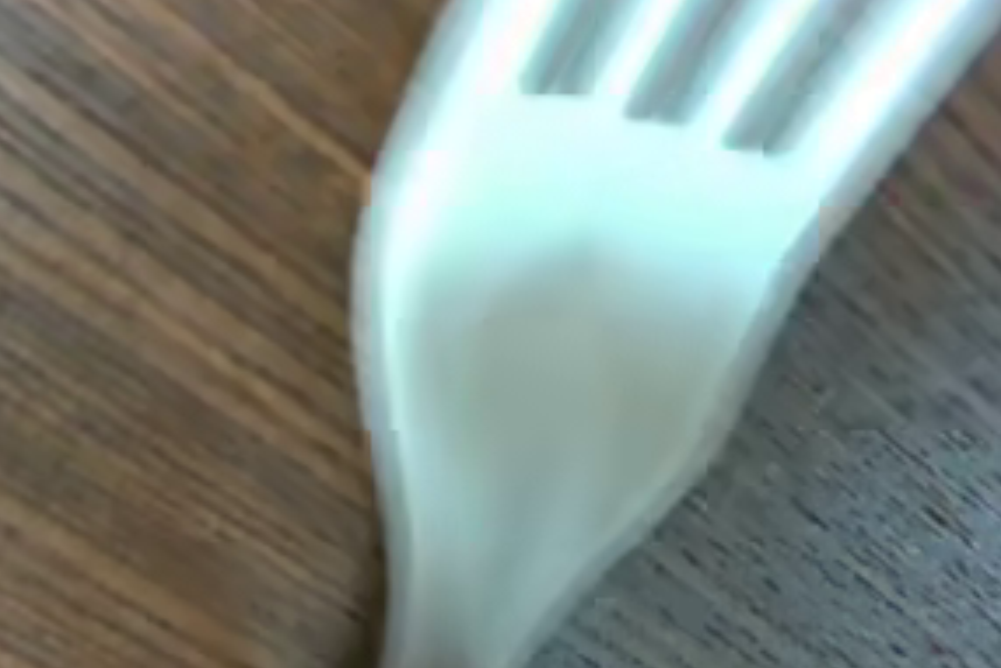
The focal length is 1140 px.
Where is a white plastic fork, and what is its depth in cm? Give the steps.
Location: (582, 354)
Endpoints: (387, 146), (746, 391)
Size in pixels = √((746 - 387)² + (391 - 146)²) = 435 px
Actual size ≈ 3.1 cm
Depth = focal length × actual size / size in pixels = 1140 × 3.1 / 435 = 8.1 cm
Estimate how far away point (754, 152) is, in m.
0.072
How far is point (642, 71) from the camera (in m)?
0.070
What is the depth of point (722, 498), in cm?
8.5
